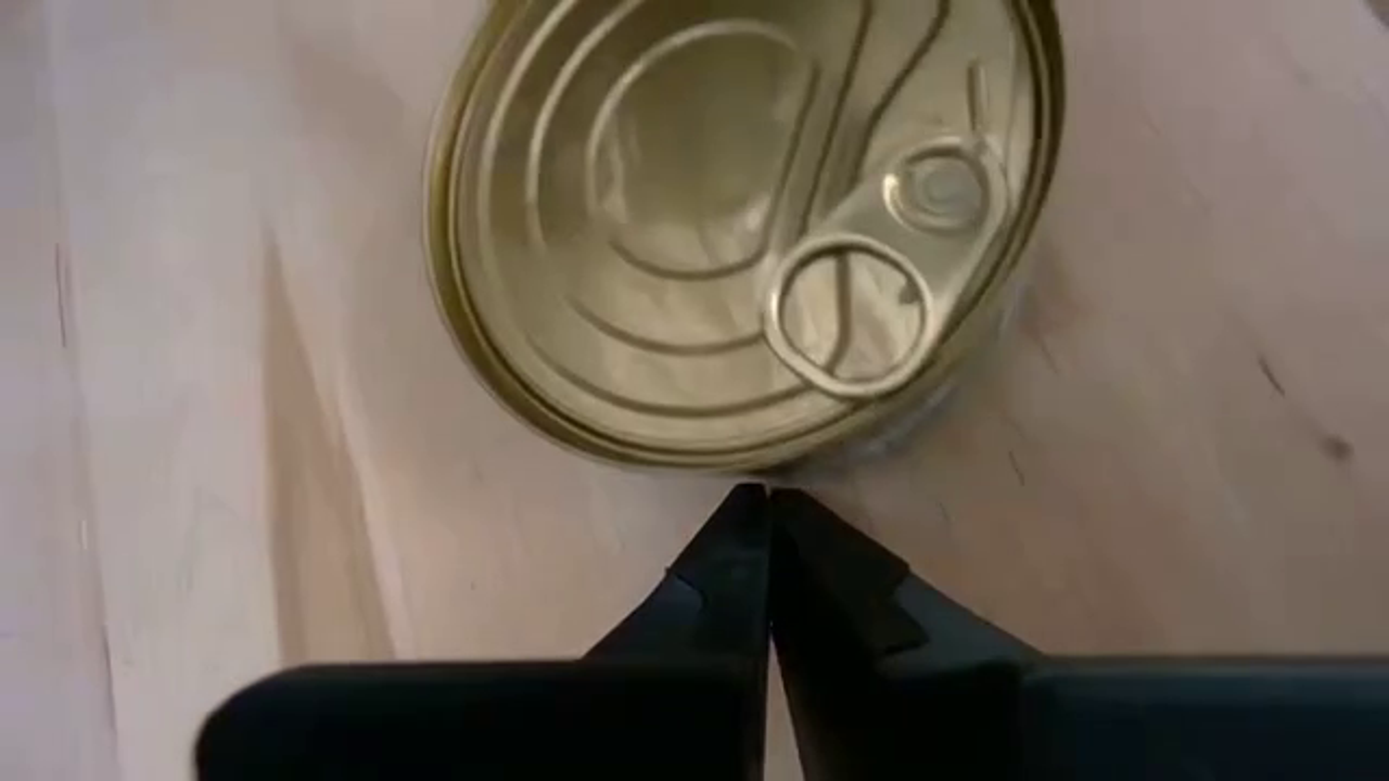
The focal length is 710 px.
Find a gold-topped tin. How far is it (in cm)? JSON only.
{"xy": [741, 174], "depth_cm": 9.9}
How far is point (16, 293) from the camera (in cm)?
19.8
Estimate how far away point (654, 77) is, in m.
0.102
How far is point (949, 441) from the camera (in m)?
0.103
